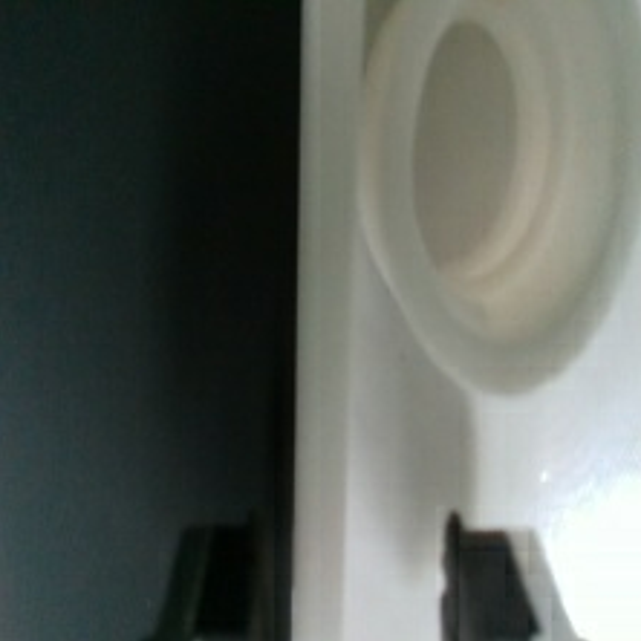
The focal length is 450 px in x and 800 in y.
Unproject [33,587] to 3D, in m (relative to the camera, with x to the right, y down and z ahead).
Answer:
(-0.056, 0.029, 0.090)

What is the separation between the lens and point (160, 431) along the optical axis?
0.283 ft

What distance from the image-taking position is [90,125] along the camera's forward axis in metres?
0.08

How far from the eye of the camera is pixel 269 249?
0.08 meters

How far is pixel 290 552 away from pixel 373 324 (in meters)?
0.03

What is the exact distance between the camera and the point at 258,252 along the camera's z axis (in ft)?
0.27

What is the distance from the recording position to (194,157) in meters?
0.08

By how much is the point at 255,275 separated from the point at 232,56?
22 mm

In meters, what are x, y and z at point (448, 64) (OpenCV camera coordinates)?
(0.021, -0.024, 0.075)

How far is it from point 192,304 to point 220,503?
0.02m

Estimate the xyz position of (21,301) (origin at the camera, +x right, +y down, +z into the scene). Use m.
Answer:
(-0.053, -0.002, 0.081)

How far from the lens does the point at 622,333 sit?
0.09m

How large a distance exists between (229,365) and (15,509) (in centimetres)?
4.4

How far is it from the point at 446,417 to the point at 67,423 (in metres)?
0.07

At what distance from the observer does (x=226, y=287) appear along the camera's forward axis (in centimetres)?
8.3

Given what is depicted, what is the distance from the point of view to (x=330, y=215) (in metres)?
0.08

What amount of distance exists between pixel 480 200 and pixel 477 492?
0.03 meters

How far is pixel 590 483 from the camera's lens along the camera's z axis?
0.09 meters
